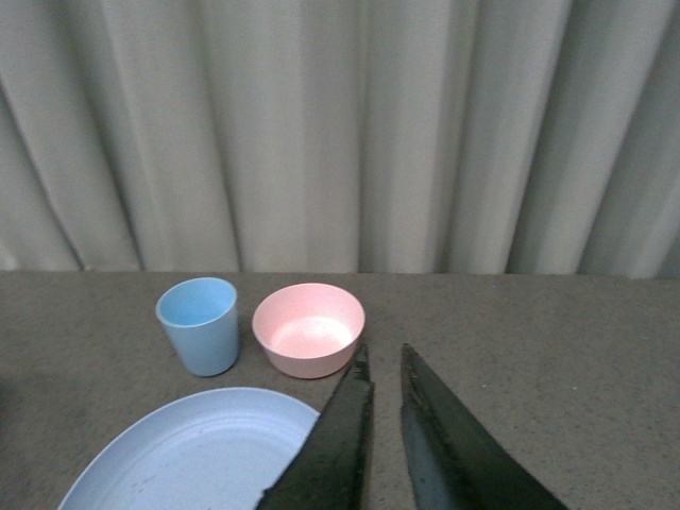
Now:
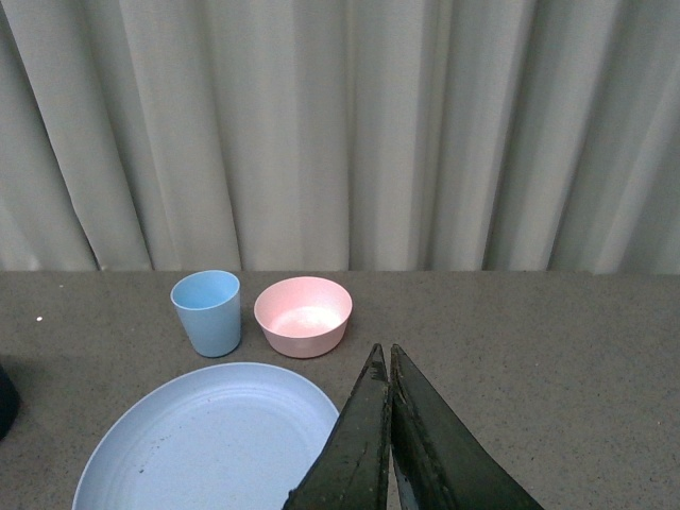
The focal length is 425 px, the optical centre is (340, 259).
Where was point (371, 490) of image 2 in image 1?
on the gripper
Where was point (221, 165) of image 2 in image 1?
[216, 156]
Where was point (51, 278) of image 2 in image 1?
[30, 280]
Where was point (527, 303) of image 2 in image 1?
[558, 313]
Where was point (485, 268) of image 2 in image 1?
[508, 271]
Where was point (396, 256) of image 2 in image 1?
[411, 257]
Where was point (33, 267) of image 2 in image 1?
[10, 266]
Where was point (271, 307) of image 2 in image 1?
[272, 319]
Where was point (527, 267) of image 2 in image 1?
[556, 270]
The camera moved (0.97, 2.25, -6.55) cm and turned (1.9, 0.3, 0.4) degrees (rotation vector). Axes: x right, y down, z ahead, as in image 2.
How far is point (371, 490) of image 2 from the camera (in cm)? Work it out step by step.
In image 1: it moves with the camera, so can't triangulate
Depth by eye ≈ 6.0 cm
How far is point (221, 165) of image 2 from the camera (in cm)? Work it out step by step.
In image 1: (216, 156)
Lens distortion: small
Corrected for the turn = (216, 156) rotated by (-1.9, -0.3, -0.4) degrees = (214, 172)
Disparity in x = 214 - 221 = -7 px, too small to triangulate
Depth by eye ≈ 59.5 cm
